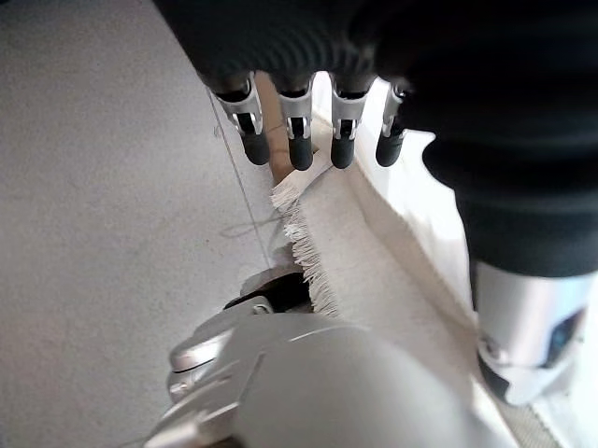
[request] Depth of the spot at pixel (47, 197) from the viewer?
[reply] 70.5 cm
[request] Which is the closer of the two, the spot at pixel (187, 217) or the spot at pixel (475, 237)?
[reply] the spot at pixel (475, 237)
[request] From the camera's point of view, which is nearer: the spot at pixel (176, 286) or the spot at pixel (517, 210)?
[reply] the spot at pixel (517, 210)
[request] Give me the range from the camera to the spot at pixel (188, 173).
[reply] 71.7 cm
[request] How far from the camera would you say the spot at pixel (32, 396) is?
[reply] 66.4 cm
